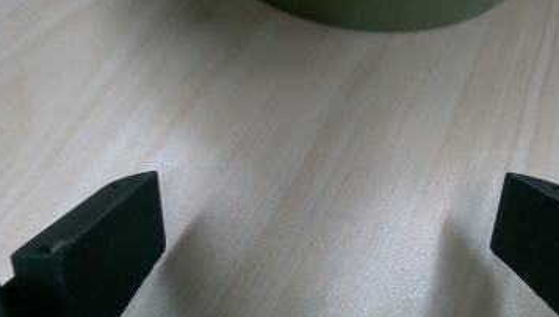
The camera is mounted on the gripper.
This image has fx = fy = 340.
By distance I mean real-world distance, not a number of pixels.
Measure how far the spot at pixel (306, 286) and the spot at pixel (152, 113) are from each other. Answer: Approximately 7.9 cm
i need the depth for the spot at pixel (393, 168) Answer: Approximately 11.3 cm
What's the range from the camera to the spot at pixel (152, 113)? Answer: Approximately 12.4 cm
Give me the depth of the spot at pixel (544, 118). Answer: Approximately 11.9 cm
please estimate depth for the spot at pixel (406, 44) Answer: Approximately 13.5 cm
